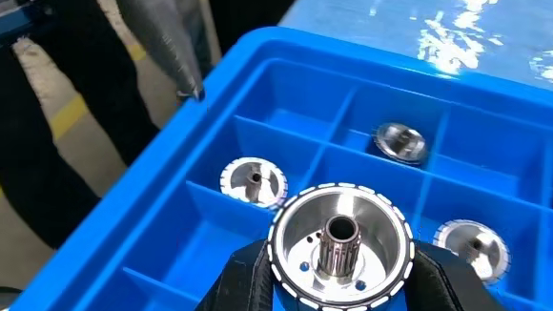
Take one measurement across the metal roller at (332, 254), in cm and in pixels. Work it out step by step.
Physical size ≈ 3.3 cm
Edge pixels: (274, 220), (396, 292)
Apparent size = √((396 − 274)² + (292 − 220)²) = 142 px
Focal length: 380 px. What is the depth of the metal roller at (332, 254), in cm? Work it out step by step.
Depth = focal length × physical size / apparent size = 380 × 3.3 / 142 = 8.8 cm
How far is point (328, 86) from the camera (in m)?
0.225
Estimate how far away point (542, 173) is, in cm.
19.4
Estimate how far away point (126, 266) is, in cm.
15.6
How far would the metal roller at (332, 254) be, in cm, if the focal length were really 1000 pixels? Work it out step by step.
Depth = focal length × physical size / apparent size = 1000 × 3.3 / 142 = 23.2 cm
